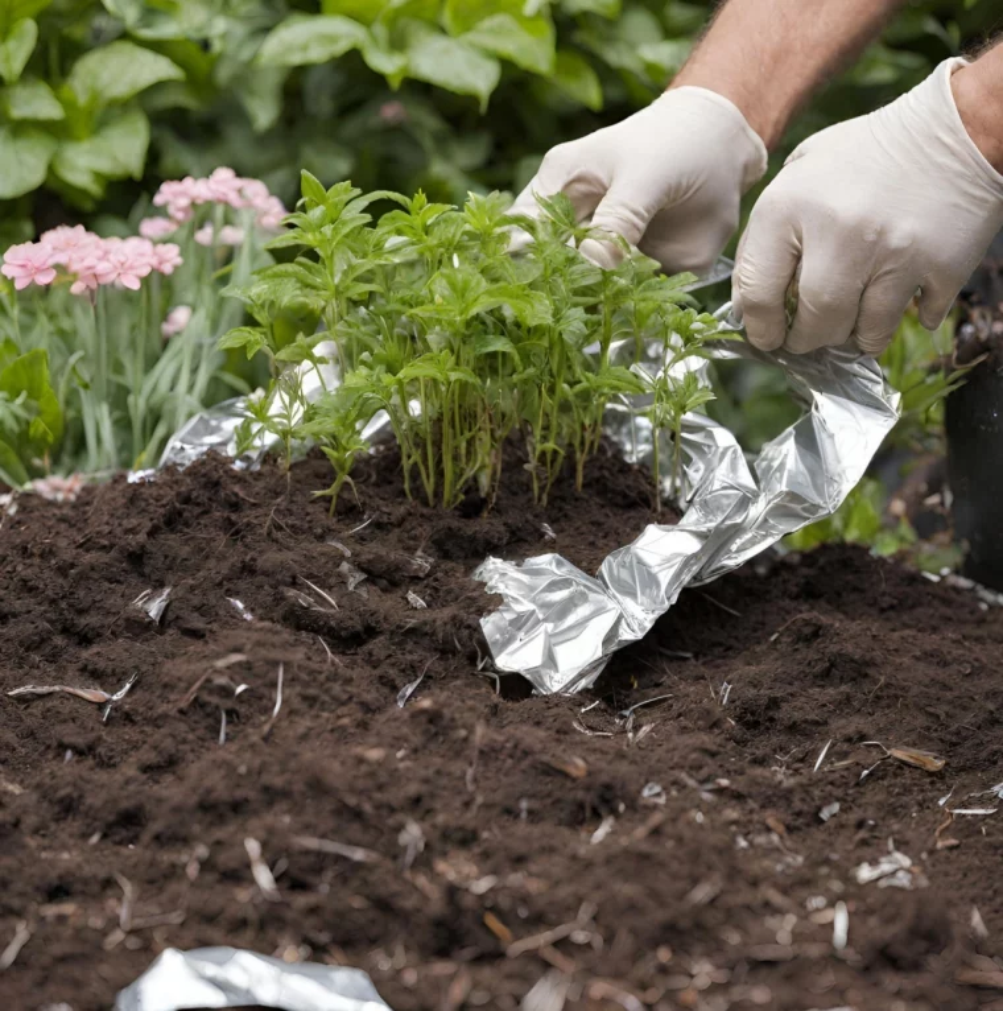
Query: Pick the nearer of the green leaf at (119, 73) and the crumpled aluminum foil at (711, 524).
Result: The crumpled aluminum foil.
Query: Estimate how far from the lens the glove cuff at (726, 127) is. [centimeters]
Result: Approximately 105.2 centimeters.
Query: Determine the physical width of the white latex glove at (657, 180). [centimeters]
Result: Approximately 9.8 centimeters.
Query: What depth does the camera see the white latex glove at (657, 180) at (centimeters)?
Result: Approximately 101.9 centimeters.
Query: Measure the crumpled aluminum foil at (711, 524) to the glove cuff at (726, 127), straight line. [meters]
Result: Approximately 0.263 meters.
